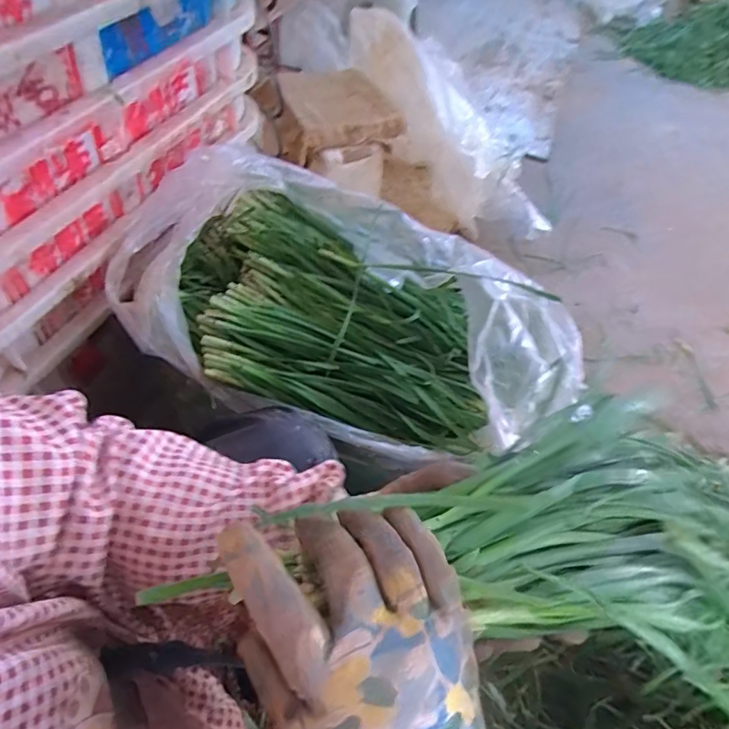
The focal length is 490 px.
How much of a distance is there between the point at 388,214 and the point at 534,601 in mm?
609

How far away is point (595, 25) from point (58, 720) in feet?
9.301

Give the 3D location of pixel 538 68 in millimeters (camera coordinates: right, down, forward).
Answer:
(683, -1165, 1947)

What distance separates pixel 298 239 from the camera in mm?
677

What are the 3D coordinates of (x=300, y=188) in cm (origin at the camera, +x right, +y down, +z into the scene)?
(-9.3, -25.7, 72.4)

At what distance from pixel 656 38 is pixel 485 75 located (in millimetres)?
837

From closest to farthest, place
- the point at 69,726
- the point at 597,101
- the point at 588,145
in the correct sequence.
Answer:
1. the point at 69,726
2. the point at 588,145
3. the point at 597,101

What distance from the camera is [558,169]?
161.3 cm

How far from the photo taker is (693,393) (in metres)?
1.126

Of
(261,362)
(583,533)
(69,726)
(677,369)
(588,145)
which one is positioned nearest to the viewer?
(69,726)

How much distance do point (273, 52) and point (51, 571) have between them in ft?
5.309

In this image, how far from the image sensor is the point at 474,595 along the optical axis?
262 millimetres

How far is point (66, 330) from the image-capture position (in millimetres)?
614

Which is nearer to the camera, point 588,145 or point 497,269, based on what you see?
point 497,269

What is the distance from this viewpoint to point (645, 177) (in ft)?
5.455

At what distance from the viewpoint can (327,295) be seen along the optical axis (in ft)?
2.236

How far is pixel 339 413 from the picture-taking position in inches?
25.22

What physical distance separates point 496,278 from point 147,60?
0.493 metres

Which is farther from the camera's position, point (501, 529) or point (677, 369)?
point (677, 369)

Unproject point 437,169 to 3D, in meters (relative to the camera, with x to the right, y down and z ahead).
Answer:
(0.195, -0.518, 1.314)

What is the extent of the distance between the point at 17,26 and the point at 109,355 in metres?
0.401

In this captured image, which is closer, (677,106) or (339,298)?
(339,298)

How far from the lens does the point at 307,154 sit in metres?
1.132
